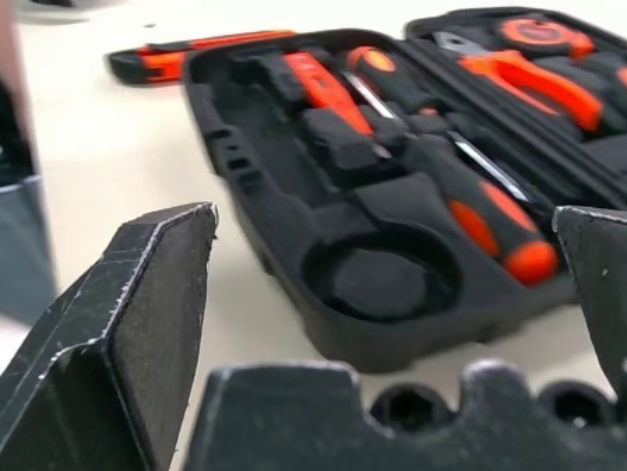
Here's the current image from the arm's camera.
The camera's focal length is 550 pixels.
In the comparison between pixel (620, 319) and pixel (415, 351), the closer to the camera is pixel (620, 319).
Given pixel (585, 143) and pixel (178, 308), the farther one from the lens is pixel (585, 143).
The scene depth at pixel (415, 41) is 0.350 m.
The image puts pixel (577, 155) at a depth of 0.243 m.
